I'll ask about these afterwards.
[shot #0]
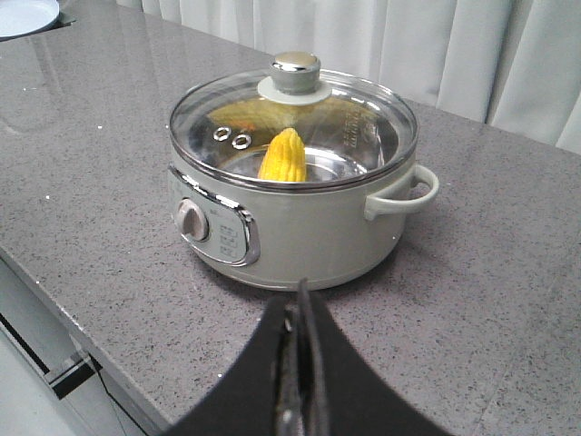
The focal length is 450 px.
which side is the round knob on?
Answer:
Left.
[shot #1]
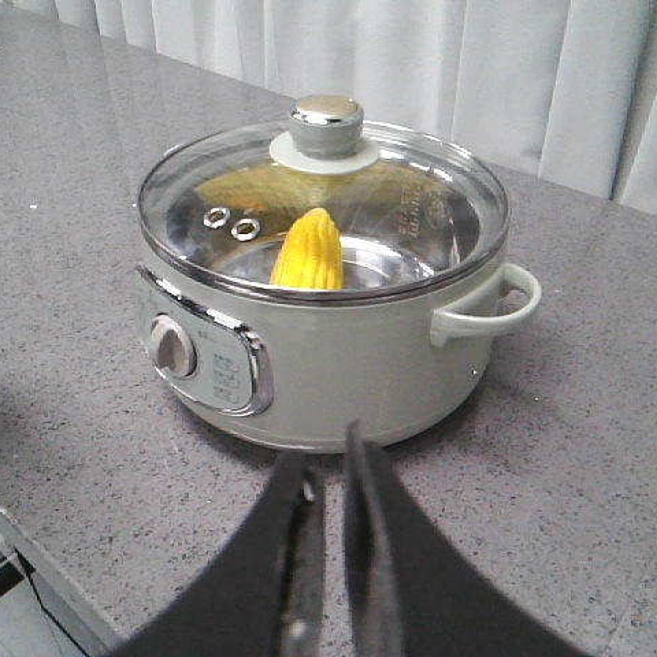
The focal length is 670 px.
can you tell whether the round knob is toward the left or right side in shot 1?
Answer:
Left.
